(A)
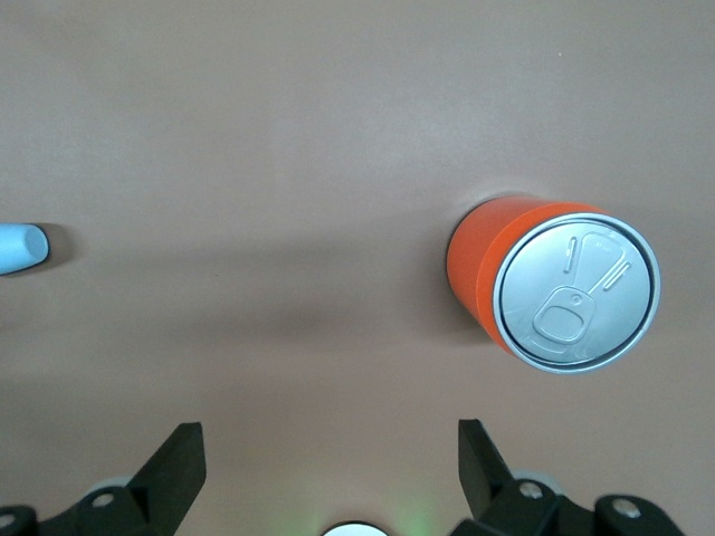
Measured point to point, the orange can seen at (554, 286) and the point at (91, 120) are 0.63 meters apart.
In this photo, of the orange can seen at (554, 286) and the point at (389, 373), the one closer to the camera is the orange can seen at (554, 286).
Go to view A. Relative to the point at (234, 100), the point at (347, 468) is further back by 0.12 meters.
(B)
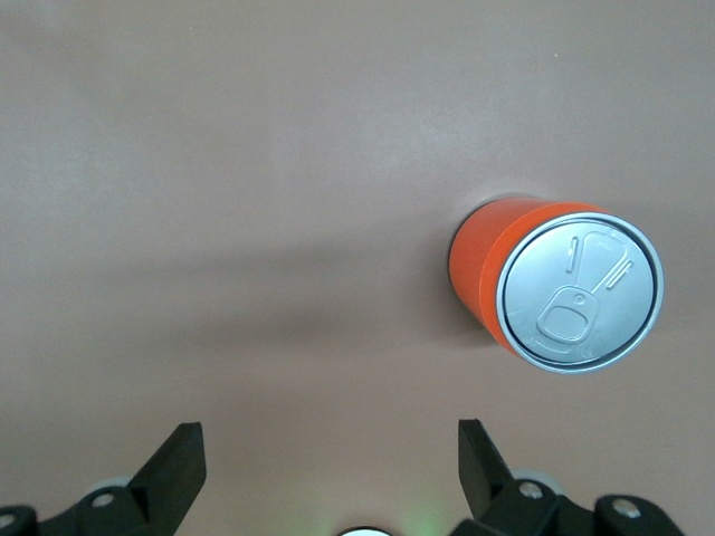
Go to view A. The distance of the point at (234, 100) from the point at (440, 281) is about 0.38 meters.
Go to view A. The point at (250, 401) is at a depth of 0.68 meters.
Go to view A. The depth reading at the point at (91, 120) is 0.59 meters.
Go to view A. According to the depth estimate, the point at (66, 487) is 0.72 meters from the camera.
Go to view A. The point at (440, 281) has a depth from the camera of 0.63 meters.
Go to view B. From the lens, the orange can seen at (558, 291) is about 0.43 meters away.
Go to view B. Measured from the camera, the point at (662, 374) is 0.65 meters away.
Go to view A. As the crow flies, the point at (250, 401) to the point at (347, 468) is 0.19 meters.
